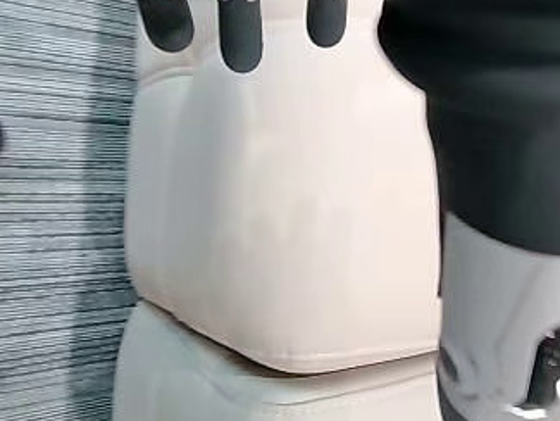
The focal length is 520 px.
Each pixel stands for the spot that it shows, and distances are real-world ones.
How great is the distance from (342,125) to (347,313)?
111mm

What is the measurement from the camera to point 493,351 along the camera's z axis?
82 millimetres

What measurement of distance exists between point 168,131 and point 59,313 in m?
0.25

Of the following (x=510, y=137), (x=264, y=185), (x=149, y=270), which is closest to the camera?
(x=510, y=137)

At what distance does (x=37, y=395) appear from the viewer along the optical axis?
1.887ft

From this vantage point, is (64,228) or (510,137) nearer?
(510,137)

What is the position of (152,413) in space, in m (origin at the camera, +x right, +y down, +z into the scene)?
(-0.104, 0.165, 0.463)

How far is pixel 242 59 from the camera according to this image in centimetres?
17.5

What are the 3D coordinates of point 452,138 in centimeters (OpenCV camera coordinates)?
(2.3, -1.0, 6.7)

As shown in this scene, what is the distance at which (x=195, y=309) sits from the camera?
15.48 inches

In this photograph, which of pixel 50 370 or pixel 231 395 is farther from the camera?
pixel 50 370

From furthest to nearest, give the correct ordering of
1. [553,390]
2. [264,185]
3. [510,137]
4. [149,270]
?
[149,270] → [264,185] → [553,390] → [510,137]

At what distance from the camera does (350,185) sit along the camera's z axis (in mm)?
307

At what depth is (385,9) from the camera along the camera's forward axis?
67mm

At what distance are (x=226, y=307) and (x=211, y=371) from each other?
0.190ft

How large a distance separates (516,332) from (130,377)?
1.618ft

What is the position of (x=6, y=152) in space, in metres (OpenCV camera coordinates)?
(-0.274, -0.061, 0.549)

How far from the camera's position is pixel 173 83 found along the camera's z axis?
0.45m

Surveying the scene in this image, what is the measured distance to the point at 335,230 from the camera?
309 mm

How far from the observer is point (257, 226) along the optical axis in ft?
1.09

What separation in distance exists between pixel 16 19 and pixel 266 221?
397 mm

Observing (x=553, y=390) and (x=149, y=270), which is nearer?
(x=553, y=390)
